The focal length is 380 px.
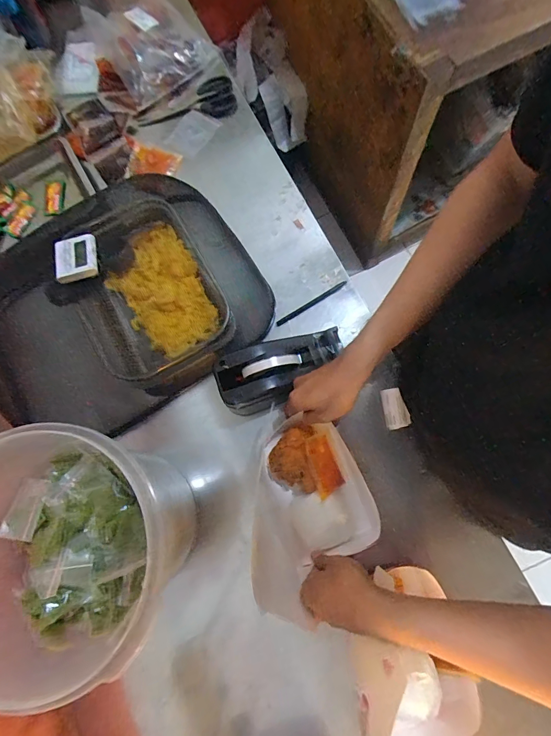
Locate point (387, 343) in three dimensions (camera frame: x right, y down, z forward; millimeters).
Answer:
(131, -28, 447)

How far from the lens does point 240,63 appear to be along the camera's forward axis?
44.21 inches

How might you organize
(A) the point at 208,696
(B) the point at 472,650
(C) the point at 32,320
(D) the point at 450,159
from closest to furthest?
(B) the point at 472,650 → (C) the point at 32,320 → (A) the point at 208,696 → (D) the point at 450,159

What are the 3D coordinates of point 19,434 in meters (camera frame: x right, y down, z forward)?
(-0.264, 0.069, 0.392)

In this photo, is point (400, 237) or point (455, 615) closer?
point (455, 615)

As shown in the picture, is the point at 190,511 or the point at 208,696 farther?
the point at 208,696

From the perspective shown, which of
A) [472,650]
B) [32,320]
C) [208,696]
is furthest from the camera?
[208,696]

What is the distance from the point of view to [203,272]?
629 mm

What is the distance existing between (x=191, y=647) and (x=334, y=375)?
31.37 inches

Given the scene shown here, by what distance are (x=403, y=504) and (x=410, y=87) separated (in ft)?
2.582

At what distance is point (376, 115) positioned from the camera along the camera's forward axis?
91.6cm

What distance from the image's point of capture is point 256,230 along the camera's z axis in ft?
2.194

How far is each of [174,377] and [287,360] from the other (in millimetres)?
207

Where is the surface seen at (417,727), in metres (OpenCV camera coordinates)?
(0.174, 0.439, 0.467)

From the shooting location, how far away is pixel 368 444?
584 millimetres

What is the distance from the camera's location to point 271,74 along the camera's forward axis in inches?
46.69

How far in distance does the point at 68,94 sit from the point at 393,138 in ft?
2.443

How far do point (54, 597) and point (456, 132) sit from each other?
1.421 metres

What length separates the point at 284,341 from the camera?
557mm

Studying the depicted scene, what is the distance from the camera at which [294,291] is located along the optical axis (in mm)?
649

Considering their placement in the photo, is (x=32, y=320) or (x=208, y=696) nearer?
(x=32, y=320)

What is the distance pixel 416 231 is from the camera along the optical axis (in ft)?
4.490

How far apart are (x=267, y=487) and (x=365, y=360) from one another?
27.2cm
